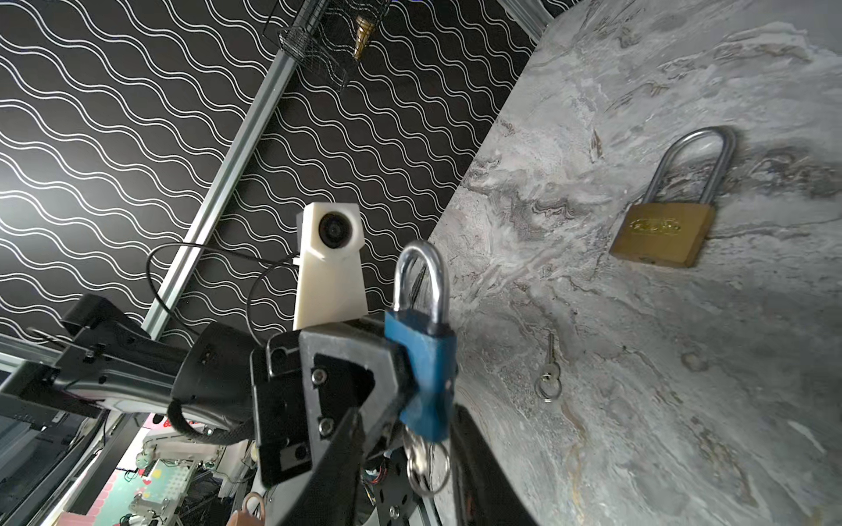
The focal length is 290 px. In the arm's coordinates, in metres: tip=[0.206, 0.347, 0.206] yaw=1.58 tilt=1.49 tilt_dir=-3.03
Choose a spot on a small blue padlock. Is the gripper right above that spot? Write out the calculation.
Small blue padlock: at (419, 331)
Going straight down, the gripper lands at: (420, 430)
Error right in the image ≈ 0.020 m
Error up in the image ≈ 0.018 m
Image right, in the arm's axes = (cos(yaw), sin(yaw)) = (cos(1.58), sin(1.58)) = (-0.009, 1.000)
Image up, in the arm's axes = (-sin(yaw), cos(yaw)) = (-1.000, -0.009)
Move = error right × image right + error up × image up = 0.020 × (-0.009, 1.000) + 0.018 × (-1.000, -0.009) = (-0.018, 0.020) m
Target = tip + move = (0.206, 0.347) + (-0.018, 0.020) = (0.188, 0.367) m
Distance to move = √((-0.018)² + 0.020²) = 0.027 m
Lined up (within 0.02 m)? 0.027 ≥ 0.02, so no
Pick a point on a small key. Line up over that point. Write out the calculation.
Small key: at (551, 371)
Going straight down, the gripper lands at: (420, 430)
Error right in the image ≈ -0.031 m (as if seen from straight overhead; perspective puts the point's pixel right of the landing spot)
Error up in the image ≈ 0.115 m
Image right, in the arm's axes = (cos(yaw), sin(yaw)) = (cos(1.58), sin(1.58)) = (-0.009, 1.000)
Image up, in the arm's axes = (-sin(yaw), cos(yaw)) = (-1.000, -0.009)
Move = error right × image right + error up × image up = -0.031 × (-0.009, 1.000) + 0.115 × (-1.000, -0.009) = (-0.115, -0.032) m
Target = tip + move = (0.206, 0.347) + (-0.115, -0.032) = (0.091, 0.315) m
Distance to move = √((-0.115)² + (-0.032)²) = 0.119 m
Lined up already (within 0.02 m)? 0.119 ≥ 0.02, so no
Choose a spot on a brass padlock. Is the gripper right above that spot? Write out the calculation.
Brass padlock: at (662, 232)
Going straight down, the gripper lands at: (420, 430)
Error right in the image ≈ 0.104 m
Error up in the image ≈ 0.145 m
Image right, in the arm's axes = (cos(yaw), sin(yaw)) = (cos(1.58), sin(1.58)) = (-0.009, 1.000)
Image up, in the arm's axes = (-sin(yaw), cos(yaw)) = (-1.000, -0.009)
Move = error right × image right + error up × image up = 0.104 × (-0.009, 1.000) + 0.145 × (-1.000, -0.009) = (-0.146, 0.103) m
Target = tip + move = (0.206, 0.347) + (-0.146, 0.103) = (0.060, 0.450) m
Distance to move = √((-0.146)² + 0.103²) = 0.179 m
Lined up (within 0.02 m)? 0.179 ≥ 0.02, so no
